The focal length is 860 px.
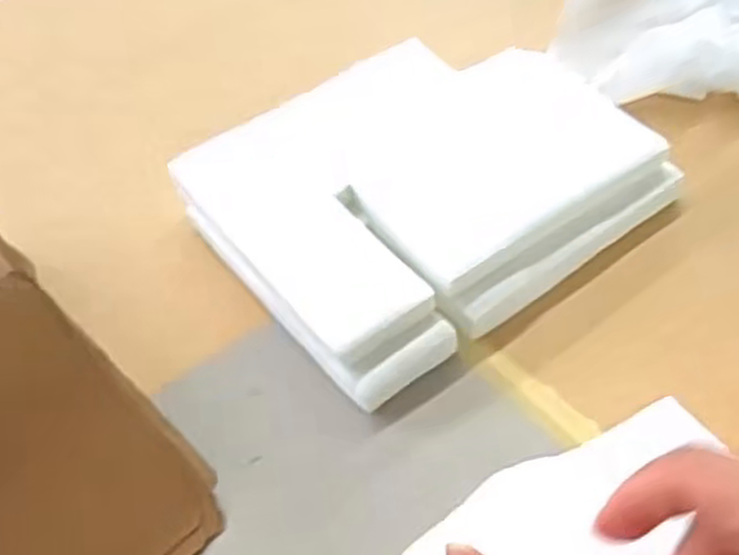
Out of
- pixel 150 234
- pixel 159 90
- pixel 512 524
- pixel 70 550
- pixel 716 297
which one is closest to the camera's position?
pixel 512 524

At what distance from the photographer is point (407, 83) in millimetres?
543

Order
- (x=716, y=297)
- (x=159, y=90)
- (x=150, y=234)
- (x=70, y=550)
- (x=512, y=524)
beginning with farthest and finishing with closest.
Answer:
1. (x=159, y=90)
2. (x=150, y=234)
3. (x=716, y=297)
4. (x=70, y=550)
5. (x=512, y=524)

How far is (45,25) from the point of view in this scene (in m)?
0.673

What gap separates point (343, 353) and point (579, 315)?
135mm

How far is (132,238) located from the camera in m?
0.524

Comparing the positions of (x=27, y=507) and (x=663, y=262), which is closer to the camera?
(x=27, y=507)

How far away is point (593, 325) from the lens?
46.1 centimetres

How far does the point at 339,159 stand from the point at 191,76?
19.0cm

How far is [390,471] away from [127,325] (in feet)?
0.552

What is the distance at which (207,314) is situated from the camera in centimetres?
48.8

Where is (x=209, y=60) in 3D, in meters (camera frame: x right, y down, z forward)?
(-0.118, -0.162, 0.655)

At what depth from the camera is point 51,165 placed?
22.29 inches

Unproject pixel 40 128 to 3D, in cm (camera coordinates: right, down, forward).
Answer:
(-22.0, -10.0, 59.6)

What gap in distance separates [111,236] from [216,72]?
0.180 m

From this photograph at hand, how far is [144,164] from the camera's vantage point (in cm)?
57.2

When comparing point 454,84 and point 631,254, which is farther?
point 454,84

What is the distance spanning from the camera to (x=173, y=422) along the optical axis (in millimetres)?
439

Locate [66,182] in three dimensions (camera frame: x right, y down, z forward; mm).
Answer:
(-190, -60, 557)

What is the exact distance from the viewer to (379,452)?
0.421 meters

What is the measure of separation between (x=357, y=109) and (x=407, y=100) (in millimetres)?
32

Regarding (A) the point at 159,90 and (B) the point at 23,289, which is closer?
(B) the point at 23,289

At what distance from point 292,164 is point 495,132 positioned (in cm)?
12.2
